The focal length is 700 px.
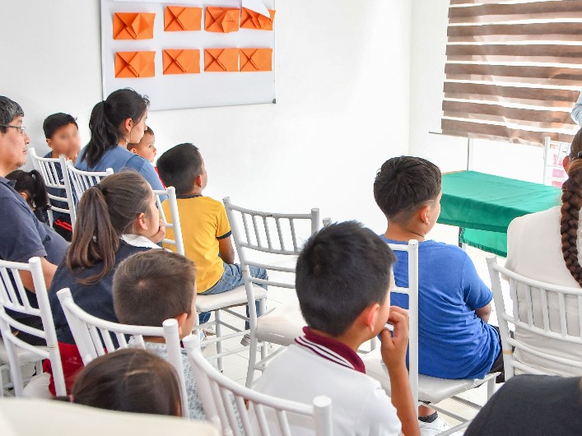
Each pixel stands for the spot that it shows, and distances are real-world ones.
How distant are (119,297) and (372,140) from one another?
4185mm

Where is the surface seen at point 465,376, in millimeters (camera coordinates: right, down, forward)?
(525, 476, 2086)

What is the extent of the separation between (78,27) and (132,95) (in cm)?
91

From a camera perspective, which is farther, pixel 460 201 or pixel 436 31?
pixel 436 31

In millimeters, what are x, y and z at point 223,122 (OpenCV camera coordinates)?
(-446, -640, 4781)

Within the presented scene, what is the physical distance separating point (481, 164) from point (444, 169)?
0.35 m

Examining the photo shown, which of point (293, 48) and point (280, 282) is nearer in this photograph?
point (280, 282)

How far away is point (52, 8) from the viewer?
159 inches

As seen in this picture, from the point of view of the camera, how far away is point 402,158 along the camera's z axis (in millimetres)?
2227

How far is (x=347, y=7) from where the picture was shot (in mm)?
5285

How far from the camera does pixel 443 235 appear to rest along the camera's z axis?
5.61 m

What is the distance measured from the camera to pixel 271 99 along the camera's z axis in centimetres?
499

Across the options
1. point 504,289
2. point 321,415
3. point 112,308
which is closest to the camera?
point 321,415

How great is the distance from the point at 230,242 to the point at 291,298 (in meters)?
1.35

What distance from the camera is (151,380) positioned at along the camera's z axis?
125cm

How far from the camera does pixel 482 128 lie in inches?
205

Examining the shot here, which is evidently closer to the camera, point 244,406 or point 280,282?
point 244,406

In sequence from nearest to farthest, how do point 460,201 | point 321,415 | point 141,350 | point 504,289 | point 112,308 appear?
point 321,415 → point 141,350 → point 112,308 → point 460,201 → point 504,289

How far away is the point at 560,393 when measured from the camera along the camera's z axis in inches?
38.2

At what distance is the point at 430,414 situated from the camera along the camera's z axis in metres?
2.53

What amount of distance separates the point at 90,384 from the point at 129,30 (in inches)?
133

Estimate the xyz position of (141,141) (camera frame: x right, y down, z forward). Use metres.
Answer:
(-0.79, -0.41, 3.84)

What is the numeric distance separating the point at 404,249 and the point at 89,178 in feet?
5.62
